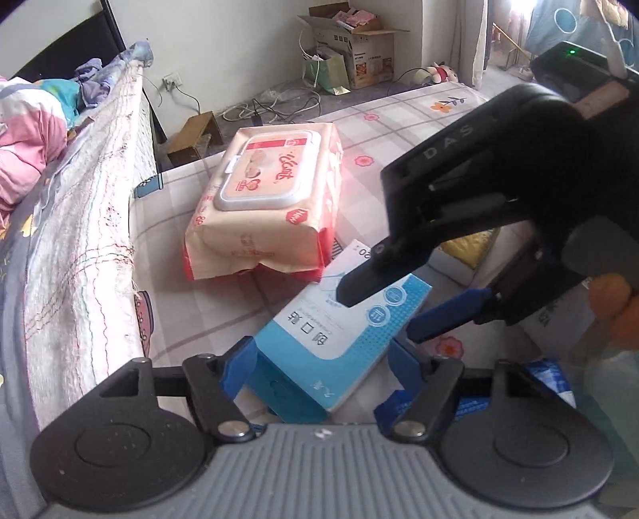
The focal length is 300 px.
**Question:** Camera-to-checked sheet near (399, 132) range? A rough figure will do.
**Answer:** 14 inches

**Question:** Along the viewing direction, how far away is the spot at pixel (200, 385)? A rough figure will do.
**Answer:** 3 inches

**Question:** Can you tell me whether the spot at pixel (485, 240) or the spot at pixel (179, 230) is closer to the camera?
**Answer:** the spot at pixel (485, 240)

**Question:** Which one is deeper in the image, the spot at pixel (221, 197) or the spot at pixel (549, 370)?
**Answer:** the spot at pixel (221, 197)

